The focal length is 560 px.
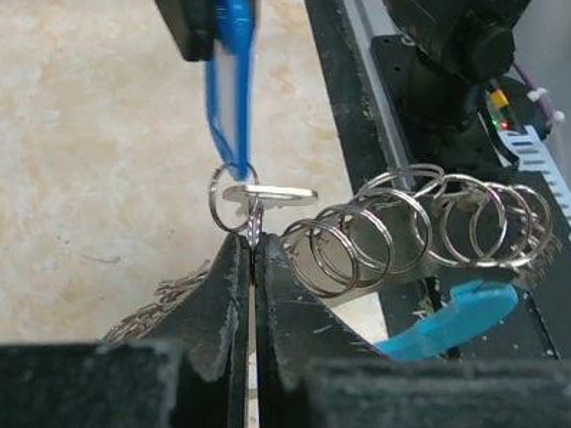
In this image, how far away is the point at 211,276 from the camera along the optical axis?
11.2 cm

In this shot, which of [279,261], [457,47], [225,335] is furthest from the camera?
[457,47]

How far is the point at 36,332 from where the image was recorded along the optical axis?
35.8 centimetres

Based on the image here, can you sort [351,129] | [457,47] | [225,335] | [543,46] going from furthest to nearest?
[543,46], [351,129], [457,47], [225,335]

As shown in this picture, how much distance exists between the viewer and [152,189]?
42.9 centimetres

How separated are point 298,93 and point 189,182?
0.136m

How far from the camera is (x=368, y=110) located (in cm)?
51.4

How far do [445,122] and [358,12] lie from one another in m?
0.189

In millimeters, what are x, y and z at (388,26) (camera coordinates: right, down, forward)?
(103, -189, 557)

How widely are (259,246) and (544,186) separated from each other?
374 millimetres

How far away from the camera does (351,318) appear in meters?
0.381

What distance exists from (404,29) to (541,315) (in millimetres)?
217

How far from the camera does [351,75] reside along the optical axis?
1.771ft

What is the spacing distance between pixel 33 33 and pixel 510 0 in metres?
0.429

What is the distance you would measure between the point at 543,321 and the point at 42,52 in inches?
18.80

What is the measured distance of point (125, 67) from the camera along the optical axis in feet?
1.654

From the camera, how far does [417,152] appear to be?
44.8 cm

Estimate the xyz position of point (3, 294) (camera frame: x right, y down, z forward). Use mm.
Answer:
(-192, 54, 371)

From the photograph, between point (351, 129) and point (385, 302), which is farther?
point (351, 129)

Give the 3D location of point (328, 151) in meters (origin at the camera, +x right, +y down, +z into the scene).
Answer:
(0.035, -0.052, 0.462)

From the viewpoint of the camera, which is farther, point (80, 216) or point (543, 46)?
point (543, 46)

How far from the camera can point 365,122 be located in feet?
1.657

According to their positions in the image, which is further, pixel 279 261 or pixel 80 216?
pixel 80 216
